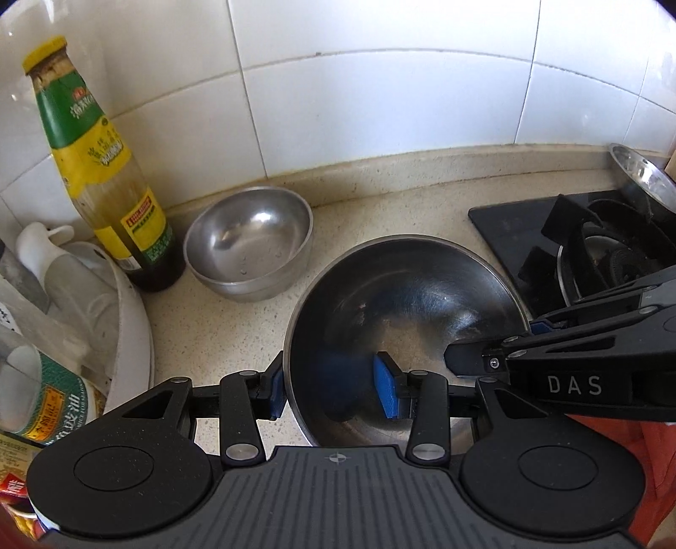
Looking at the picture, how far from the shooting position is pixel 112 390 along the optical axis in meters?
0.172

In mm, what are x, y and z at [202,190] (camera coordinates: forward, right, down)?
(307, -144, -102)

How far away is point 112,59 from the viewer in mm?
165

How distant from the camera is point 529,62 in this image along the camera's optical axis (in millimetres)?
250

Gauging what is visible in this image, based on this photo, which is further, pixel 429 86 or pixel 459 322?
pixel 429 86

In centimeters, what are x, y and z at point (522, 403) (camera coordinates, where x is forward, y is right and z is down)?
(7.5, 5.3, 3.4)

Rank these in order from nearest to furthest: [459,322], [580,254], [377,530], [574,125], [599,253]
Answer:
1. [377,530]
2. [459,322]
3. [580,254]
4. [599,253]
5. [574,125]

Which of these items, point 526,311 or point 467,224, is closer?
point 526,311

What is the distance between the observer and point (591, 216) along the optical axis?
22.5 cm

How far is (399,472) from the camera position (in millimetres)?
54

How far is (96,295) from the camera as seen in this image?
0.216m

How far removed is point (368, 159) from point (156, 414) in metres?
0.320

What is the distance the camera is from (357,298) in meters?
0.149

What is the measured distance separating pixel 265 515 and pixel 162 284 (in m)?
0.296

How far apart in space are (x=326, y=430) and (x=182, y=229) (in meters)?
0.285

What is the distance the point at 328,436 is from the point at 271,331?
0.493ft

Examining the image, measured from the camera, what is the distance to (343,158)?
1.061 feet

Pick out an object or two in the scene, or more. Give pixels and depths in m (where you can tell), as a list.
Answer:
- smaller steel bowl (249, 241): 0.281 m
- large steel bowl (406, 304): 0.155 m
- white basin (127, 304): 0.223 m
- steel dish (642, 178)
- black gas stove (592, 245)
- sauce bottle (97, 169): 0.175 m
